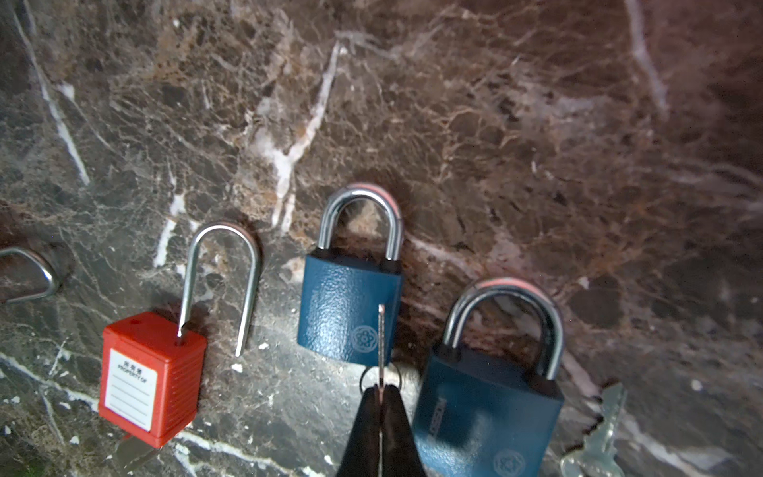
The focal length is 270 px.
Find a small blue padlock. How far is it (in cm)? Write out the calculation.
Pixel: (348, 285)
Opposite edges: (343, 360), (363, 183)
Size in pixels = sqrt((363 - 343)**2 + (360 - 183)**2) = 178 px
True size ~ 6.2 cm
Distance = focal length * true size / size in pixels = 270 * 6.2 / 178 = 9.4 cm
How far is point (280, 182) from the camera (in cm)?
11.2
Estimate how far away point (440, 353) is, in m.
0.095
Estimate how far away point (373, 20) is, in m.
0.095
